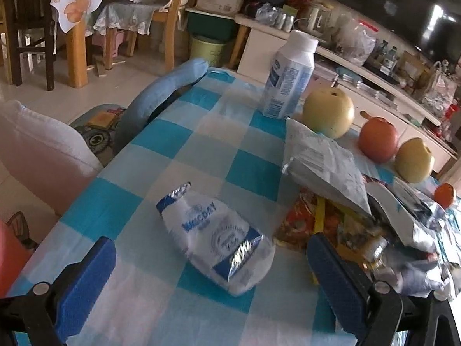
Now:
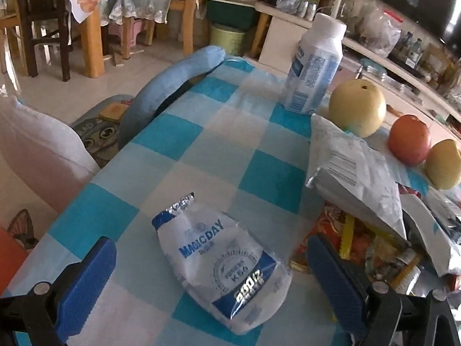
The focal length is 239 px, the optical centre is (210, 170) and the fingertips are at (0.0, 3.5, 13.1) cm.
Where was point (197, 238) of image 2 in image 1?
[195, 216]
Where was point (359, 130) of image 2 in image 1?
[330, 132]
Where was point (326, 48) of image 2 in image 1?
[300, 61]
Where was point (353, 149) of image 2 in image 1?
[322, 145]
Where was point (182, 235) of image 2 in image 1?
[183, 214]
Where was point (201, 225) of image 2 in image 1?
[198, 206]
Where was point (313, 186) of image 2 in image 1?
[288, 173]
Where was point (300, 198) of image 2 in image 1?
[278, 189]
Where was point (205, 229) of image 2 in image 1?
[201, 209]
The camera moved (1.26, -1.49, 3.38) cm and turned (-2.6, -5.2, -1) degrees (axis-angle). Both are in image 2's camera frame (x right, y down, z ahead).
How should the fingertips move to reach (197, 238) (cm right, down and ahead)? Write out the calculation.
Match in image 1: (195, 216)
Lens distortion: small
Without the rotation = (195, 216) rotated by (2.6, 5.2, 1) degrees = (216, 205)
Shift in y = 205 - 238 = -33 px
Pixels from centre = 205 - 170 = 35 px
Depth = (focal length * move down - pixels from centre * move ahead) / shift = (239 * (-1.49) - 35 * 3.38) / (-33) = (-356.11 - 118.3) / (-33) = -474.41 / (-33) = 14.4 cm
Right of the camera = (x - centre x) * depth / focal length = (197 - 210) * 14.4 / 239 = -0.8 cm
Down from the camera = (y - centre y) * depth / focal length = (238 - 170) * 14.4 / 239 = 4.1 cm
Offset = (right, down, depth) - fingertips = (-0.8, 4.1, 14.4) - (0.0, 3.5, 13.1) = (-0.8, 0.6, 1.3) cm
Between the fingers? maybe
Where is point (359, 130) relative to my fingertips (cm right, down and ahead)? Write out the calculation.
Match in image 1: (330, 132)
Lens distortion: too large to triangulate
Estimated depth ~ 26.4 cm
Right of the camera ~ 19.4 cm
Down from the camera ~ -5.2 cm
Offset = (right, down, depth) - fingertips = (19.4, -5.2, 26.4) - (0.0, 3.5, 13.1) = (19.4, -8.7, 13.3) cm
Between the fingers? no
